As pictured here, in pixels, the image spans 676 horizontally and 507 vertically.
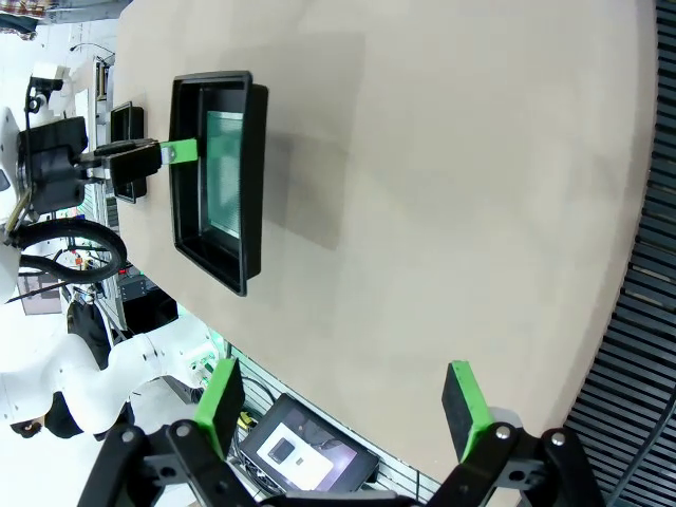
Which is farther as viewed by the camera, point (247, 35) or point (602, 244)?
point (247, 35)

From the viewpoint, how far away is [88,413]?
2.014ft

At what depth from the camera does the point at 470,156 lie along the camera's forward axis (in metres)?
0.243

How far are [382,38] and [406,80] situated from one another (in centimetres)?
4.3

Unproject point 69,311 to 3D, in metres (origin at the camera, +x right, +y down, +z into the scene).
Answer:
(-1.458, 0.254, 1.684)

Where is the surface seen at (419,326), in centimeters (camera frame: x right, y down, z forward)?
(6.9, 5.2, 30.7)

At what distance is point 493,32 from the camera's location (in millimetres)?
204

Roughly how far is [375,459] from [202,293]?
400 millimetres

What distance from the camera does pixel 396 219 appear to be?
297 millimetres

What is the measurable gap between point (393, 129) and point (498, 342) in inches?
7.12

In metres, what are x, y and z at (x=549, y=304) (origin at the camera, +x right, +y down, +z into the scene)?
(0.144, 0.027, 0.228)

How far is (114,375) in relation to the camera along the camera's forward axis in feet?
2.289

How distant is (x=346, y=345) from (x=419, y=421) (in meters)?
0.104

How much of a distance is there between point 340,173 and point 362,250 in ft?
0.231

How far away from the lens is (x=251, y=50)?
0.361 meters

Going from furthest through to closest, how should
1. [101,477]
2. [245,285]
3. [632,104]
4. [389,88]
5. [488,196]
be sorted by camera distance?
[245,285] > [389,88] > [488,196] > [632,104] > [101,477]

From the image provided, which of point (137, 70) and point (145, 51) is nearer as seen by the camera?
point (145, 51)

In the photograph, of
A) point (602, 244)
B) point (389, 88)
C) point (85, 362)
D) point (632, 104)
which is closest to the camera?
point (632, 104)

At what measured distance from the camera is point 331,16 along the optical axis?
0.285 m

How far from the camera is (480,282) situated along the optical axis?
0.856ft

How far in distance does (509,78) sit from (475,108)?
32 mm

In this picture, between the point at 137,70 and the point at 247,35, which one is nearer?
the point at 247,35

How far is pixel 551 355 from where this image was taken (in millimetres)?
233
